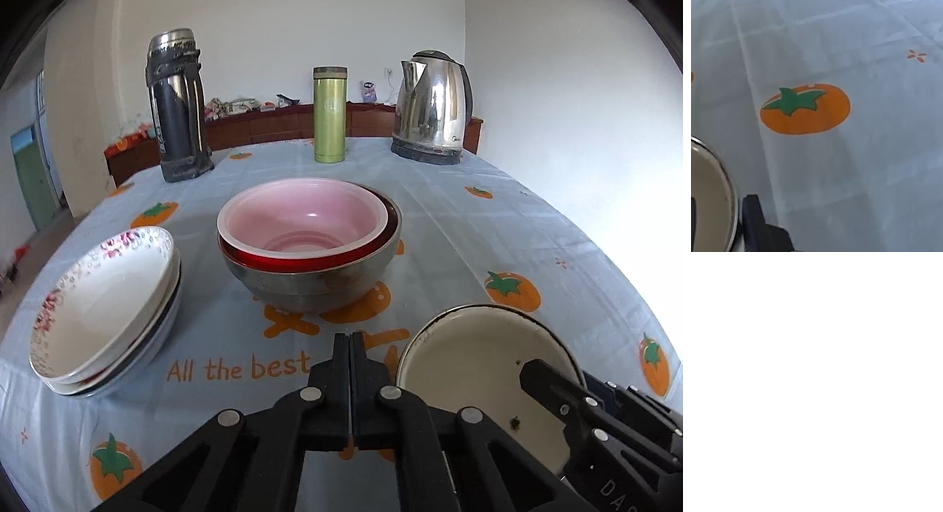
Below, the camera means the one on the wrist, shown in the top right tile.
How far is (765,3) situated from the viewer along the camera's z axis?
0.365m

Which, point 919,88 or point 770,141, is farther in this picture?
point 919,88

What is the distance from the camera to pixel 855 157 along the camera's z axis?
6.81 inches

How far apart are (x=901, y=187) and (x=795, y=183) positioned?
0.196 feet

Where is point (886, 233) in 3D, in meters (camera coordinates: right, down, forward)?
(0.038, 0.051, 0.137)

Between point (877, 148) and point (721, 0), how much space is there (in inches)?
14.26

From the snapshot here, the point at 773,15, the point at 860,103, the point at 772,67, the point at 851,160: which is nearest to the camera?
the point at 851,160

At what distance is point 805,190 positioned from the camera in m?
0.158

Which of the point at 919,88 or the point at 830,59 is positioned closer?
the point at 919,88

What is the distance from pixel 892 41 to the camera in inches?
10.32

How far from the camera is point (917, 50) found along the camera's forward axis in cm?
24.9

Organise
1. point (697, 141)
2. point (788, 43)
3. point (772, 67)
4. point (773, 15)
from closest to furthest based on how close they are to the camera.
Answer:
point (697, 141), point (772, 67), point (788, 43), point (773, 15)

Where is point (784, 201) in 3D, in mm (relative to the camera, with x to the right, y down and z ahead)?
(-17, 40, 154)

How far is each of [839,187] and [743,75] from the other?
13.9 centimetres

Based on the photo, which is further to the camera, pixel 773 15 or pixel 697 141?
pixel 773 15

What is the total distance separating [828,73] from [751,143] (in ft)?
0.293

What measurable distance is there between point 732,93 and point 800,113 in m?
0.063

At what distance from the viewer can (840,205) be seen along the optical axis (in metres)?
0.150

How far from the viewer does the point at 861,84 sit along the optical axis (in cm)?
22.1

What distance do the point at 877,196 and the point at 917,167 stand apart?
0.032 metres

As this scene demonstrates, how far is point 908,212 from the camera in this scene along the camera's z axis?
0.472 ft

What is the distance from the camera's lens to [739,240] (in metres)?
0.100

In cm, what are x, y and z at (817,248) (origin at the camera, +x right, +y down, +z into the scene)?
(0.3, 5.8, 13.3)
